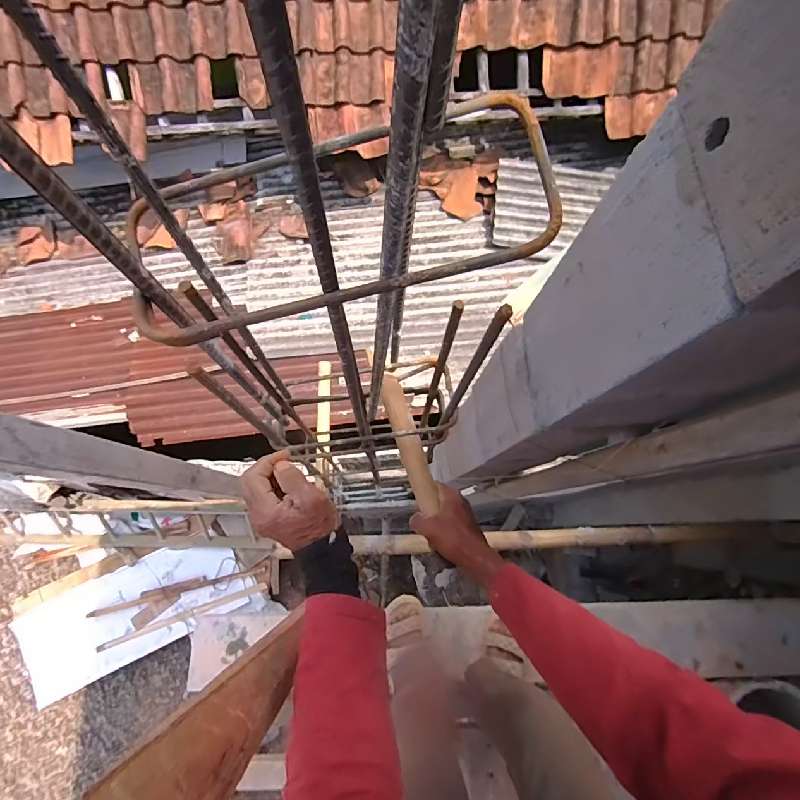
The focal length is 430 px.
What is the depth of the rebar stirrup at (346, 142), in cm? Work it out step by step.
Edges: (135, 294), (557, 185)
Physical size ≈ 24.6 cm
Apparent size = √((557 - 135)² + (294 - 185)²) = 436 px
Distance = focal length × physical size / apparent size = 430 × 24.6 / 436 = 24.3 cm
